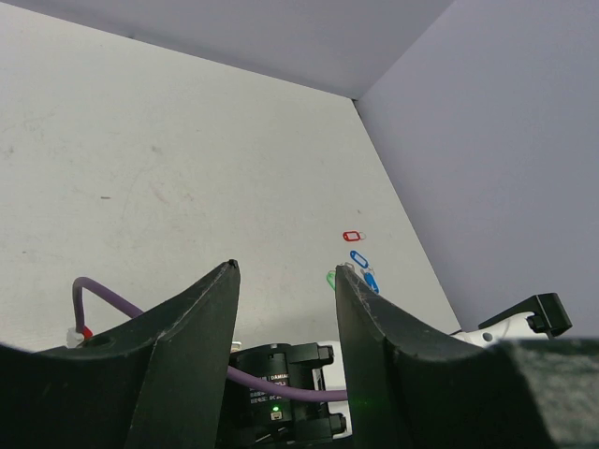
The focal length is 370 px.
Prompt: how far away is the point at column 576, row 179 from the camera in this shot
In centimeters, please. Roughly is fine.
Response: 72 centimeters

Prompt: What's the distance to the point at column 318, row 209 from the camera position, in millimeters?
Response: 767 millimeters

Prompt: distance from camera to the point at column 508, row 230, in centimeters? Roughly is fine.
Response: 82 centimeters

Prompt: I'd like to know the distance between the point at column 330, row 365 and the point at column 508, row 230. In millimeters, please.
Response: 715 millimeters

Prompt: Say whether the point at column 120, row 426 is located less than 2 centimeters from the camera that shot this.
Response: no

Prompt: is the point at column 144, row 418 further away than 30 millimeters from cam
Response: yes

